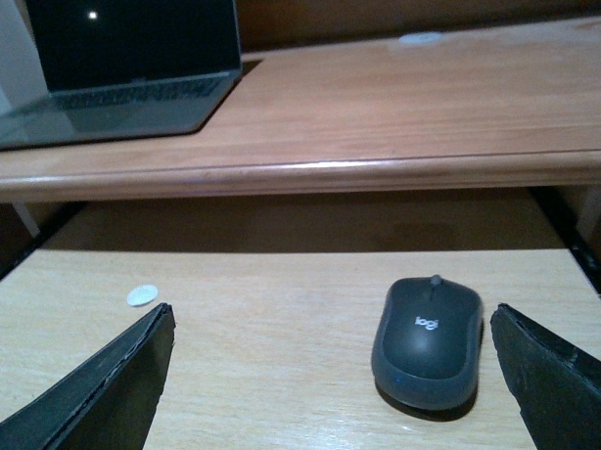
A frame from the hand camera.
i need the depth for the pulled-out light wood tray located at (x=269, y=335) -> around 0.270 m
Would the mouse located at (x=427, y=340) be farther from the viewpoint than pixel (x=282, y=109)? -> no
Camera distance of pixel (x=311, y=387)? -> around 0.233 m
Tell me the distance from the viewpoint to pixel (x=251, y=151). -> around 0.334 m
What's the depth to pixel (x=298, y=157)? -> around 0.310 m
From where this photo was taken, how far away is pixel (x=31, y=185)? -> around 0.351 m
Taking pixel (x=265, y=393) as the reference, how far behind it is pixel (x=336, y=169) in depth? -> around 0.057 m
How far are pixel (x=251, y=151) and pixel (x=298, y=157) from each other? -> around 0.048 m
